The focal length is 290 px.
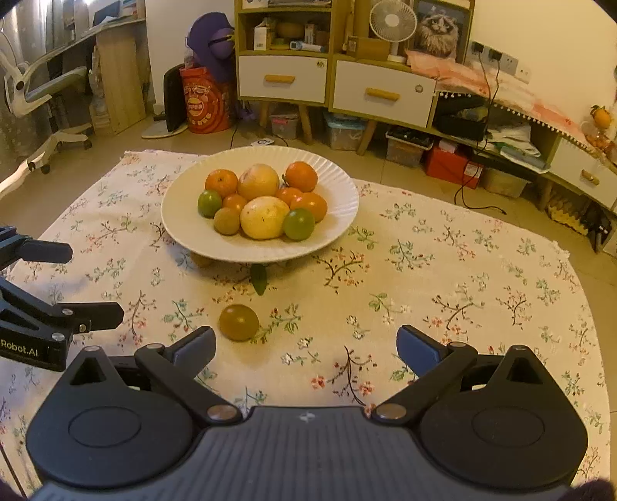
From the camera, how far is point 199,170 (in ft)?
1.060

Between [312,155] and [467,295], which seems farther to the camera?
[312,155]

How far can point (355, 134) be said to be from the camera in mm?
1058

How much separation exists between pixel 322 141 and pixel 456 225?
958 millimetres

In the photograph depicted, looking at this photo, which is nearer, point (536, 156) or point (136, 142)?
point (536, 156)

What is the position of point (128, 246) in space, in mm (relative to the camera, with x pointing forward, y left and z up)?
(283, 204, 18)

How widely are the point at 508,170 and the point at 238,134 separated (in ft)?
3.832

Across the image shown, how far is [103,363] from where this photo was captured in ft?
0.212

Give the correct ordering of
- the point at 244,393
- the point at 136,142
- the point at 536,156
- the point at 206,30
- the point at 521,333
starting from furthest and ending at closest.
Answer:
1. the point at 136,142
2. the point at 206,30
3. the point at 536,156
4. the point at 521,333
5. the point at 244,393

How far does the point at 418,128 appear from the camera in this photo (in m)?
0.914

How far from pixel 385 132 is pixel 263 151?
0.890 m

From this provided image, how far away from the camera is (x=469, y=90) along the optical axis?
0.730 meters

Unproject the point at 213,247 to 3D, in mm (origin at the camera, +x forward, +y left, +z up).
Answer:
(241, 81, 13)

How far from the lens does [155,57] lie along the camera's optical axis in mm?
1183

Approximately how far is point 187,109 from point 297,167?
1211mm

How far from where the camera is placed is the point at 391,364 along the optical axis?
8.05 inches

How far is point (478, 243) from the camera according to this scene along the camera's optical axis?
30.7 centimetres
